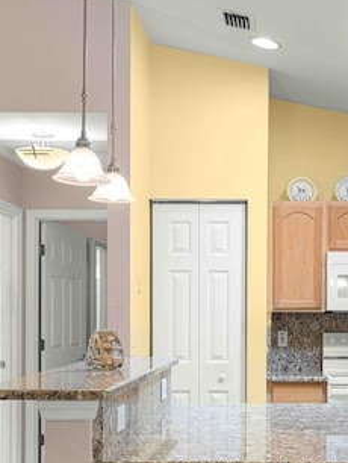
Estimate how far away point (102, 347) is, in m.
2.963
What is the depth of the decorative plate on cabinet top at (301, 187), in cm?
550.0
